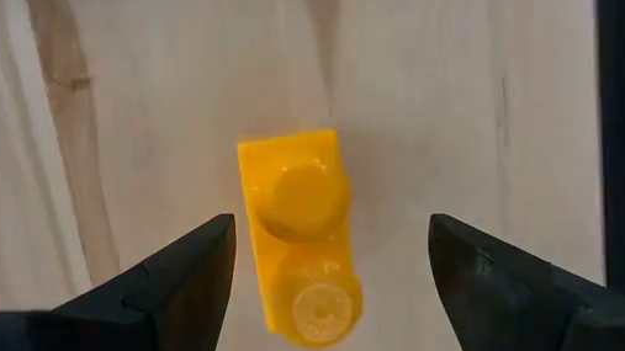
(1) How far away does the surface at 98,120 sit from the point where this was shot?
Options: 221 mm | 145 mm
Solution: 145 mm
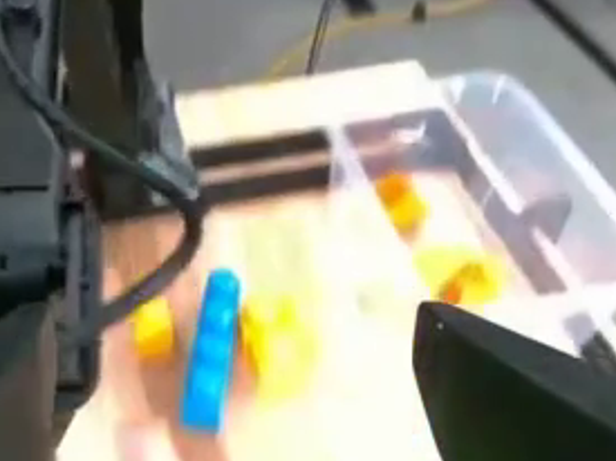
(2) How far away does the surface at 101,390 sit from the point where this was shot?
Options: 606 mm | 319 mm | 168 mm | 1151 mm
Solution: 606 mm
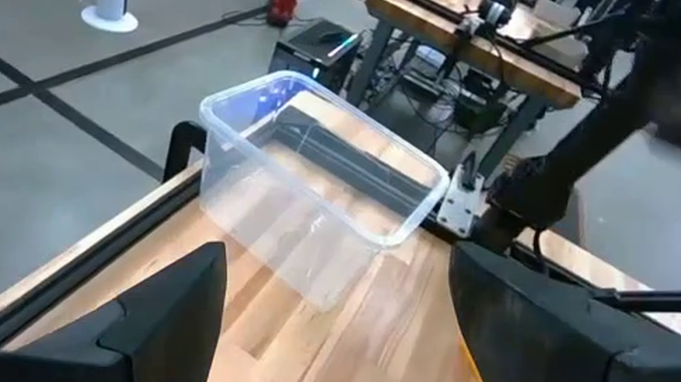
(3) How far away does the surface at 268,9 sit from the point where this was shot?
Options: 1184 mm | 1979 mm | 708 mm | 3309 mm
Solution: 3309 mm
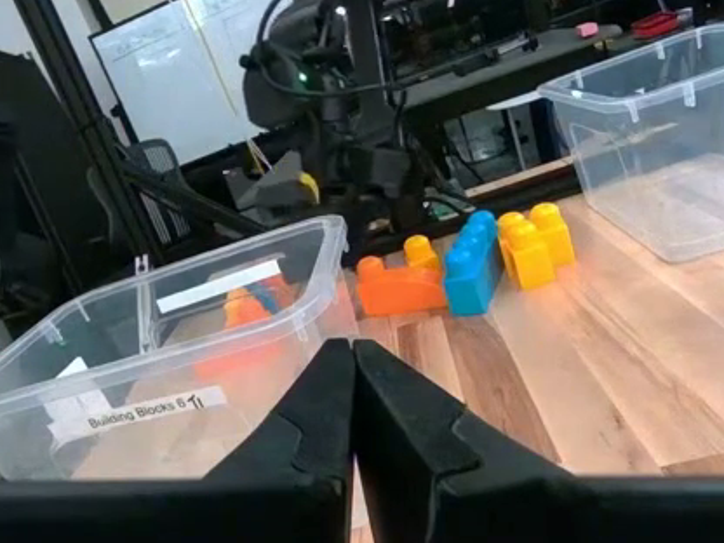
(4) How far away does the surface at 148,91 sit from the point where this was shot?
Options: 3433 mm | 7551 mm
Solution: 3433 mm
